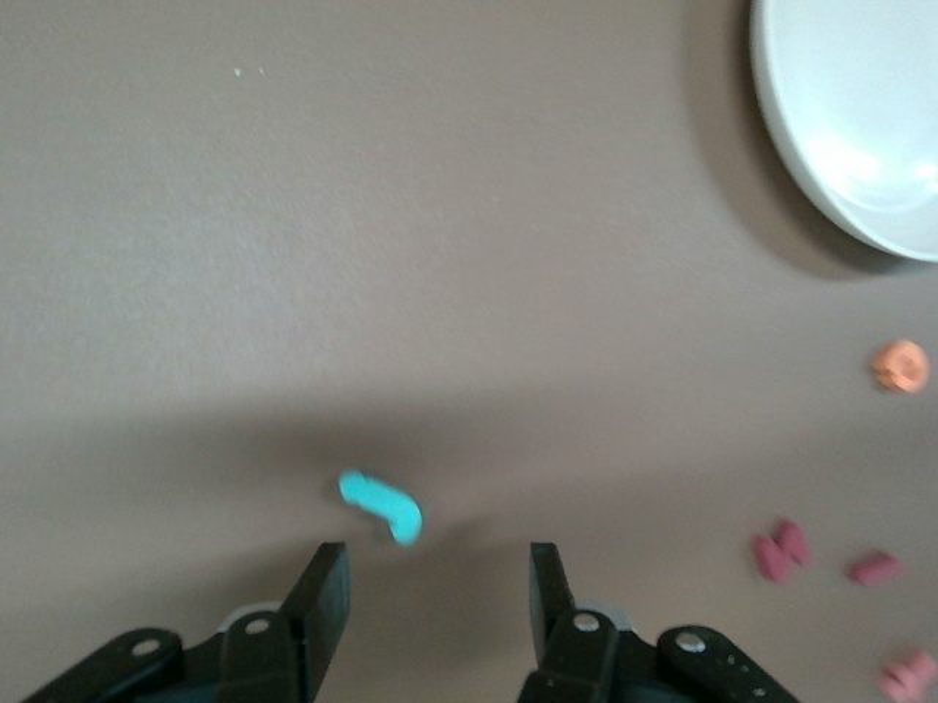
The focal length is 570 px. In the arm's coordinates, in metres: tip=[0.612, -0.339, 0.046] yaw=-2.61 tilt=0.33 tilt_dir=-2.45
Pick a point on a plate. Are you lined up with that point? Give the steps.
Plate: pixel (844, 69)
Where the gripper would land: (405, 523)
Gap right in the picture: about 0.215 m
Gap up in the picture: about 0.190 m
Picture right, in the arm's axes = (cos(yaw), sin(yaw)) = (cos(-2.61), sin(-2.61)) = (-0.862, -0.507)
Picture up, in the arm's axes = (-sin(yaw), cos(yaw)) = (0.507, -0.862)
Move = gap right * picture right + gap up * picture up = 0.215 * (-0.862, -0.507) + 0.190 * (0.507, -0.862) = (-0.089, -0.273) m
Goal = tip + move = (0.612, -0.339) + (-0.089, -0.273) = (0.523, -0.612) m
Distance to move = sqrt((-0.089)^2 + (-0.273)^2) = 0.287 m
Lined up (within 0.02 m)? 0.287 >= 0.02, so no
